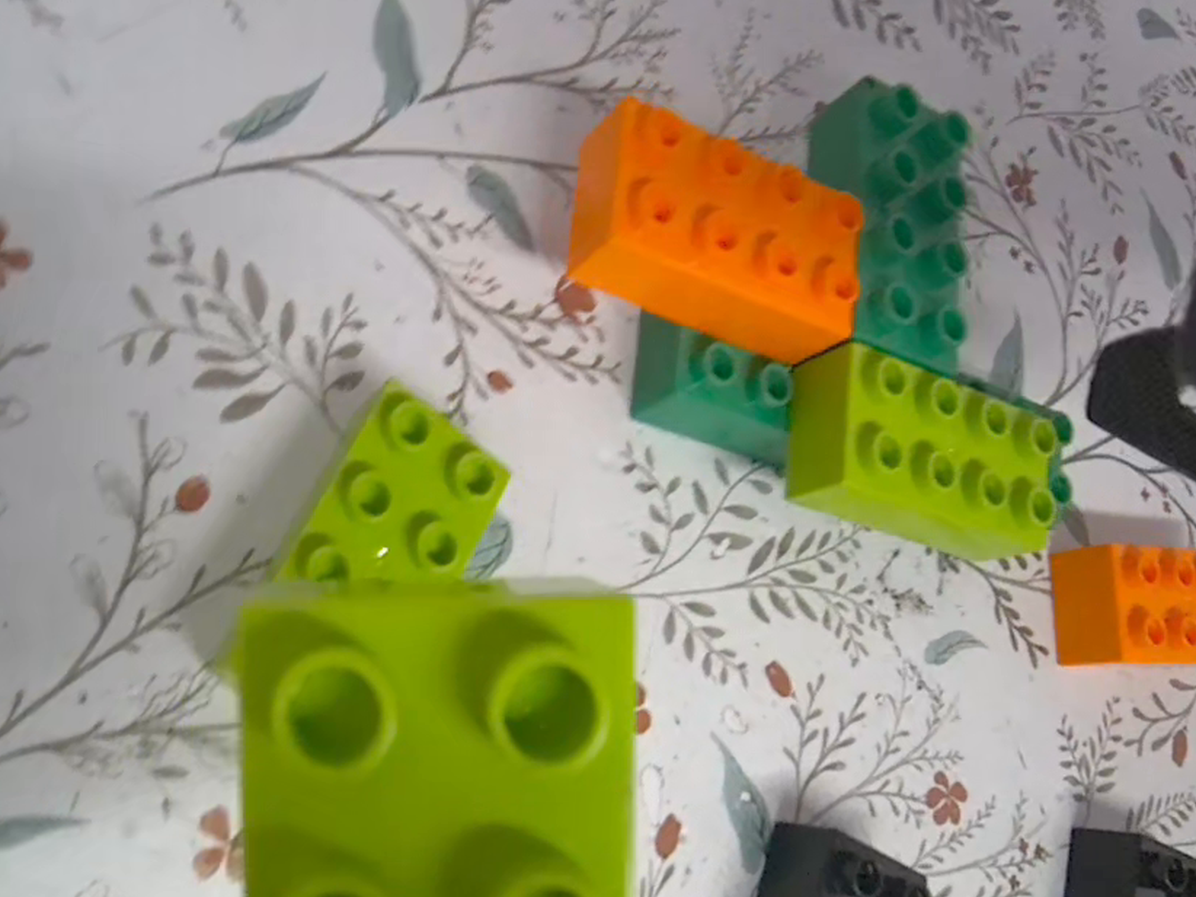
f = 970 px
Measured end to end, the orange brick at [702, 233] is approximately 6.7 cm.
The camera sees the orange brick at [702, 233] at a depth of 20.3 cm.
